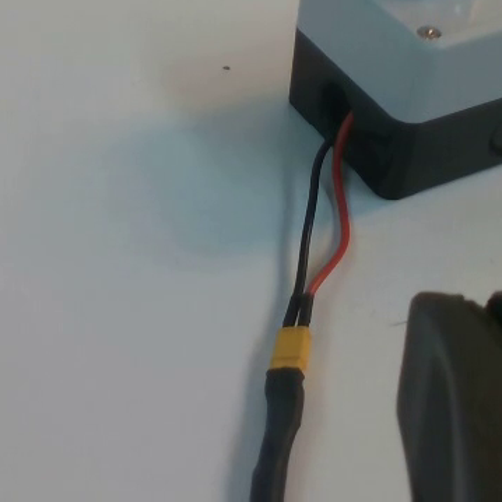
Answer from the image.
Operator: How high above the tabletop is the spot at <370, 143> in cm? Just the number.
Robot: 1.8
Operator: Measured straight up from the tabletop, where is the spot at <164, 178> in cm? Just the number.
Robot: 0.0
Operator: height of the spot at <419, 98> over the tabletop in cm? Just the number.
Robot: 4.6
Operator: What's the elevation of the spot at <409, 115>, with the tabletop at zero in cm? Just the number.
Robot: 3.8
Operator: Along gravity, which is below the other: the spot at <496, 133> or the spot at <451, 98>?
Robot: spot at <496, 133>
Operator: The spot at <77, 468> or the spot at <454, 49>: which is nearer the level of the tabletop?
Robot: spot at <77, 468>
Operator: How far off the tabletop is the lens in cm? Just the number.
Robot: 21.7
